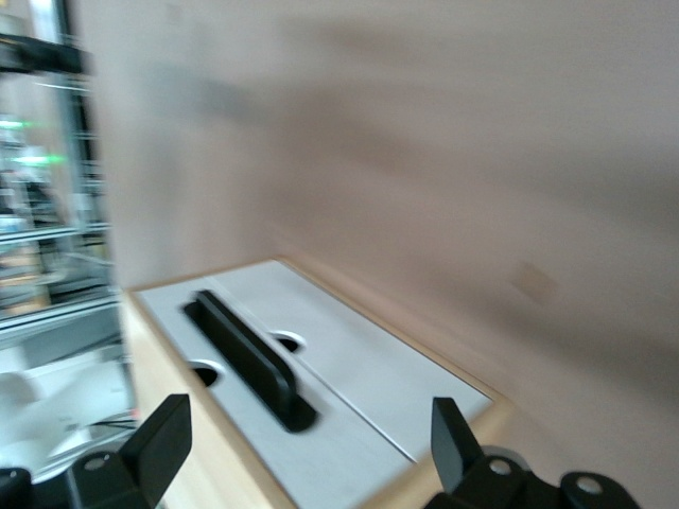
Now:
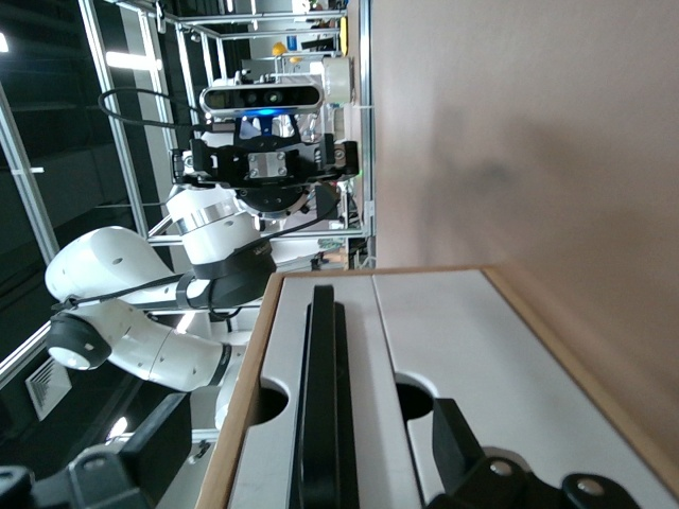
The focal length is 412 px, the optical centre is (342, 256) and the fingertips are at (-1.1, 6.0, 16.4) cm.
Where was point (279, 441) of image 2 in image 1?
[236, 388]
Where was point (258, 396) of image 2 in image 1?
[195, 373]
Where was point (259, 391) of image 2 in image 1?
[193, 370]
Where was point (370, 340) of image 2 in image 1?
[246, 318]
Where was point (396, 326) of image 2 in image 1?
[252, 306]
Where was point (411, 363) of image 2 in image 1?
[275, 325]
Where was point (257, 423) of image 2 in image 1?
[208, 386]
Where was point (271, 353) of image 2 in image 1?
[182, 345]
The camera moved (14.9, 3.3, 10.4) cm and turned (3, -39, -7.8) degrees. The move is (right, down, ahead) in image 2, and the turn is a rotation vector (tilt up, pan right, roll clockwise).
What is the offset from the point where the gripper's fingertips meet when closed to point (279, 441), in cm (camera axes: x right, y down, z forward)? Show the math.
Match in image 1: (236, 388)
Lens distortion: small
With the camera's turn undone = (236, 388) rotated by (-3, 39, 7.8) degrees = (509, 424)
Disparity in x = 509 - 279 = 230 px
Pixels from centre = 509 - 342 = 167 px
Depth = (focal length * move right - pixels from centre * move ahead) / disparity = (412 * 14.9 - 167 * 10.4) / 230 = (6138.8 - 1736.8) / 230 = 4402 / 230 = 19.1 cm
Right of the camera = (x - centre x) * depth / focal length = (279 - 342) * 19.1 / 412 = -2.9 cm
Down from the camera = (y - centre y) * depth / focal length = (441 - 256) * 19.1 / 412 = 8.6 cm
From the fingertips = (right, down, depth) - fingertips = (-2.9, 8.6, 19.1) - (-1.1, 6.0, 16.4) = (-1.8, 2.6, 2.7) cm
Would the fingertips close on that exact spot? no
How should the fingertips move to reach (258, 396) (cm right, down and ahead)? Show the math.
Match in image 1: (195, 373)
Lens distortion: small
With the camera's turn undone = (195, 373) rotated by (-3, 39, 7.8) degrees = (469, 394)
Disparity in x = 469 - 258 = 211 px
Pixels from centre = 469 - 342 = 127 px
Depth = (focal length * move right - pixels from centre * move ahead) / disparity = (412 * 14.9 - 127 * 10.4) / 211 = (6138.8 - 1320.8) / 211 = 4818 / 211 = 22.8 cm
Right of the camera = (x - centre x) * depth / focal length = (258 - 342) * 22.8 / 412 = -4.6 cm
Down from the camera = (y - centre y) * depth / focal length = (396 - 256) * 22.8 / 412 = 7.7 cm
From the fingertips = (right, down, depth) - fingertips = (-4.6, 7.7, 22.8) - (-1.1, 6.0, 16.4) = (-3.5, 1.7, 6.4) cm
Would the fingertips close on that exact spot? no
